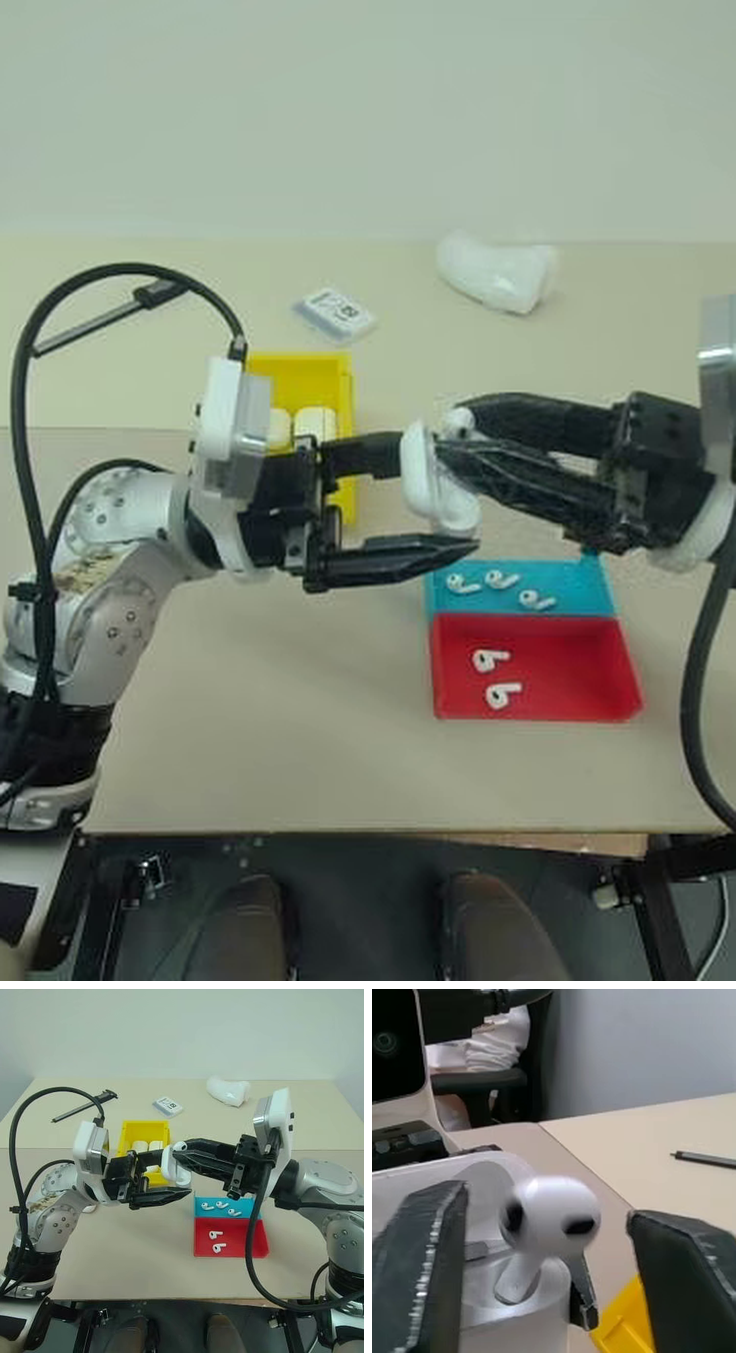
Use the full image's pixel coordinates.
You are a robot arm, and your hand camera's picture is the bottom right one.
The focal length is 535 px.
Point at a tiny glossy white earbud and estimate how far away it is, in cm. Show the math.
Position in the image: (546, 1220)
Edges: (505, 1237), (588, 1244)
Size in the image = √((588 - 505)² + (1244 - 1237)²) = 83 px
Actual size ≈ 1.7 cm
Distance from the camera = focal length · actual size / size in the image = 535 · 1.7 / 83 = 11.0 cm
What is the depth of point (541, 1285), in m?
0.111
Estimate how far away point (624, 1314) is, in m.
0.343
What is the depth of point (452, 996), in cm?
16.4
